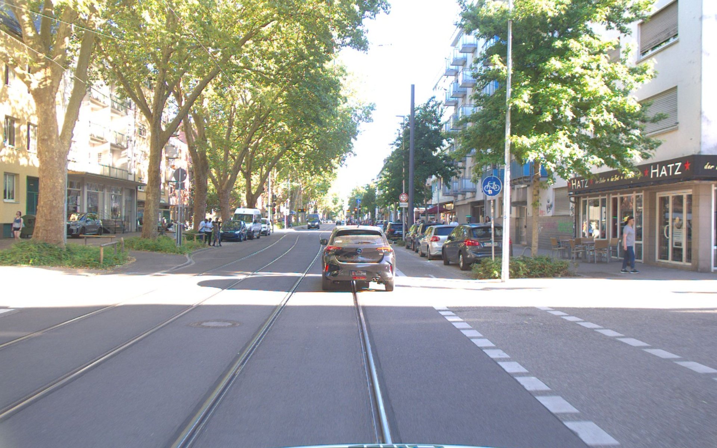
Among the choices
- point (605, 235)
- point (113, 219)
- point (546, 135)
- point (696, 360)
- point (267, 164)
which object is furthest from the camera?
point (267, 164)

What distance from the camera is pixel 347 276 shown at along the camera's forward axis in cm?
1309

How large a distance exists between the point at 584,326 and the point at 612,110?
411 inches

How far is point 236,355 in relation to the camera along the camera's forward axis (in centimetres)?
711

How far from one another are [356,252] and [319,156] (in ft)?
193

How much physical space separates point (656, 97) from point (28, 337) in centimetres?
2063

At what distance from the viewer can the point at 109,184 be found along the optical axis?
177ft

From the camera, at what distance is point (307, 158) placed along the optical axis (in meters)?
75.9

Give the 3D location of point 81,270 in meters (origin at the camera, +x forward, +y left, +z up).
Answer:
(19.80, 9.30, -1.55)

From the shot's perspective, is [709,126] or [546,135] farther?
[709,126]

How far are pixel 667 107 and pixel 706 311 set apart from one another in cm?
1210

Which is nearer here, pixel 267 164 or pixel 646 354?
pixel 646 354

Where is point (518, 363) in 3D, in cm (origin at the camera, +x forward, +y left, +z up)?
(671, -171, -152)

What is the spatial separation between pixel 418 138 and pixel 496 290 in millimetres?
28598

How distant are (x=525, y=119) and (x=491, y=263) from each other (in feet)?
13.8

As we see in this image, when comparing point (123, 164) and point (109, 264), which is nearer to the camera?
point (109, 264)

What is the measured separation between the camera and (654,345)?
25.0ft

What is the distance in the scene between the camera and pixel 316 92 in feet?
106

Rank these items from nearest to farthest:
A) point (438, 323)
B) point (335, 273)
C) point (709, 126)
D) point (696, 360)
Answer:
point (696, 360) < point (438, 323) < point (335, 273) < point (709, 126)

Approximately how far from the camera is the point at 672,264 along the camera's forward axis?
19932 mm

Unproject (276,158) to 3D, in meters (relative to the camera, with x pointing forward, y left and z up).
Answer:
(69.31, 10.04, 6.84)

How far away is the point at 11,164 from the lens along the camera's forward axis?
3804 cm

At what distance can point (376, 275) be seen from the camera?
1306 cm
